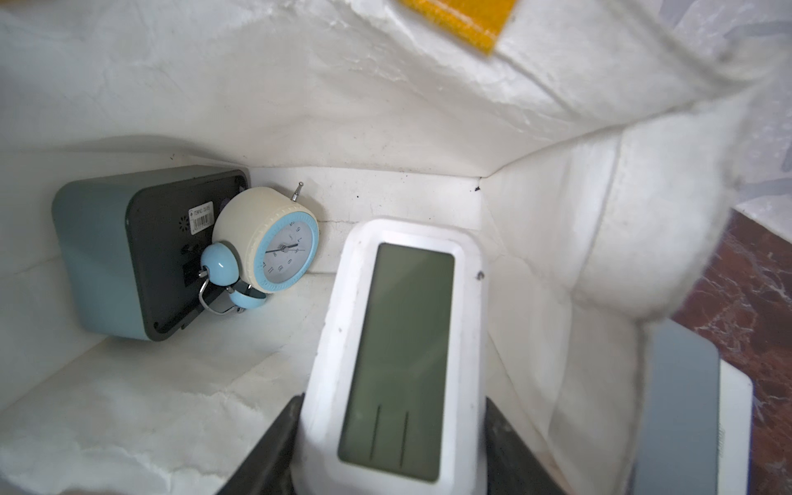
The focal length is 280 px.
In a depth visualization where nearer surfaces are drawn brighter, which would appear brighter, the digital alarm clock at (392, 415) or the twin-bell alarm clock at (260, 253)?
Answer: the digital alarm clock
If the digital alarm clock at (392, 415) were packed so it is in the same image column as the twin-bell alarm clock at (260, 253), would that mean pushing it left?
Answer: yes
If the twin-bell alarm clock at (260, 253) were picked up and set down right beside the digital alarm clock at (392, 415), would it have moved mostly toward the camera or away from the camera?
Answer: toward the camera
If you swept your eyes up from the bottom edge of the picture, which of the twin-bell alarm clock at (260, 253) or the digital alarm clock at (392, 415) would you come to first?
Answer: the digital alarm clock
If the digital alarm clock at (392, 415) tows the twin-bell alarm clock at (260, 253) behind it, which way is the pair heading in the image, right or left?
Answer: right
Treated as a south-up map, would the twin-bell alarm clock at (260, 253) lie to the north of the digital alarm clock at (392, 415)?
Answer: no
